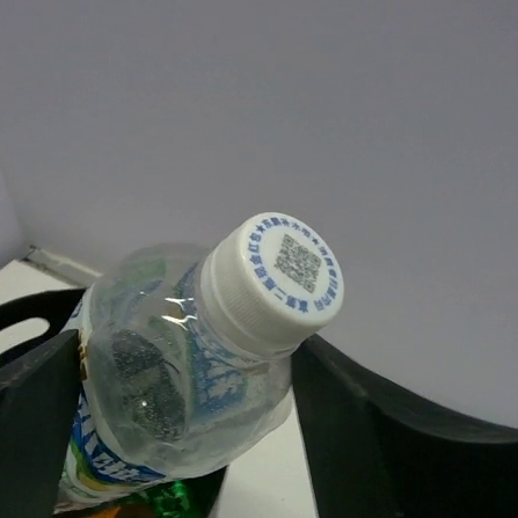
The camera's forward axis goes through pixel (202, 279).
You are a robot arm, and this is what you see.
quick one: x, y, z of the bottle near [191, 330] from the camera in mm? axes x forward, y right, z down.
(124, -3, 14)

